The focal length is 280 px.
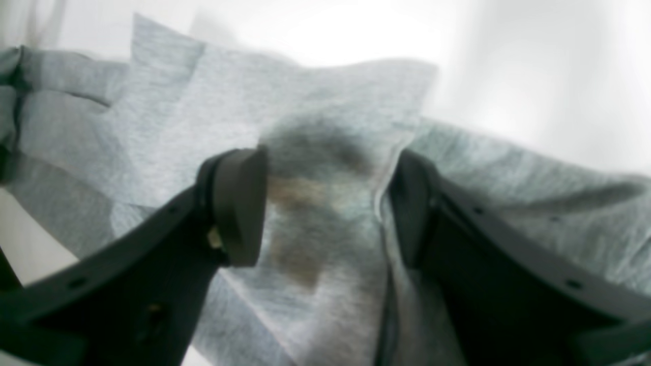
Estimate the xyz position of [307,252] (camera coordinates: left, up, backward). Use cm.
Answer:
(0.8, -2.8, -11.2)

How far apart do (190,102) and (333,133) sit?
0.081 metres

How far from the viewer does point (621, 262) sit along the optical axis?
0.074 m

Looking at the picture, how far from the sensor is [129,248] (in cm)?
6.1

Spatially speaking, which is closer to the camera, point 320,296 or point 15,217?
point 320,296

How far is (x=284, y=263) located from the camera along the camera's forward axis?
0.117 metres

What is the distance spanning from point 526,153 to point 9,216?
0.436 metres

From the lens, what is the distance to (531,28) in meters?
0.098

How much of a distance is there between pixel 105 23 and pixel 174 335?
0.814 feet

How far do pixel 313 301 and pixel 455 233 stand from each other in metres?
0.064

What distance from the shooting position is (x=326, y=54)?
0.130 metres

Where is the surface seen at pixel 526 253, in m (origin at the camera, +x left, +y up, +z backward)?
(-0.042, -0.015, -0.058)

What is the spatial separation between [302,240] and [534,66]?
0.106m

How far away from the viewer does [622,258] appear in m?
0.074

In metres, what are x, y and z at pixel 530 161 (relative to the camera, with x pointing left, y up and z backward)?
(-0.069, 0.007, -0.093)

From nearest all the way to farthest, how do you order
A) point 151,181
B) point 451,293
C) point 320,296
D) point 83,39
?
point 451,293 → point 320,296 → point 151,181 → point 83,39

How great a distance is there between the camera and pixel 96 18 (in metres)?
0.215

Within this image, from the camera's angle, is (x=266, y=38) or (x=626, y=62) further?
(x=266, y=38)

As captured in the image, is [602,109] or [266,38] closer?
[602,109]

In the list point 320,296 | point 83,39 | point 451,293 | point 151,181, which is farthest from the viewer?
point 83,39

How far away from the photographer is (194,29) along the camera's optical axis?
0.168 m

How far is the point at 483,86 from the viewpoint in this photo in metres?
0.104

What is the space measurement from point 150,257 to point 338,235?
0.063m
